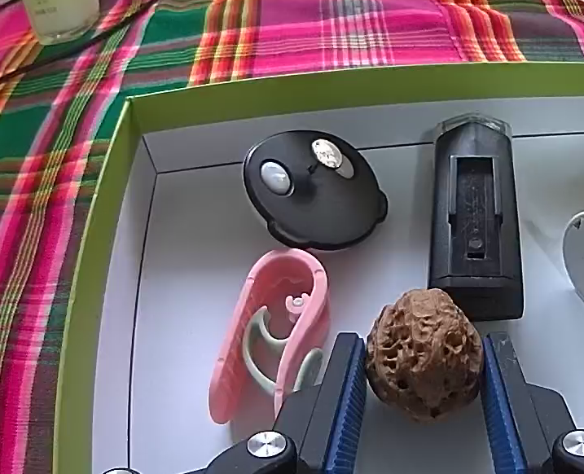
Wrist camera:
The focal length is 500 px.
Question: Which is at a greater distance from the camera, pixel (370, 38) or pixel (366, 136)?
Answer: Pixel (370, 38).

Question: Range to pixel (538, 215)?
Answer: 15.1 cm.

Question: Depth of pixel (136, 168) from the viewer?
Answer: 16.0 cm.

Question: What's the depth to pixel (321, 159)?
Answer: 14.7 cm.

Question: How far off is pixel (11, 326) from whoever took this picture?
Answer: 15.1 cm.

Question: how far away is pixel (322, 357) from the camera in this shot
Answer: 13.1 cm.

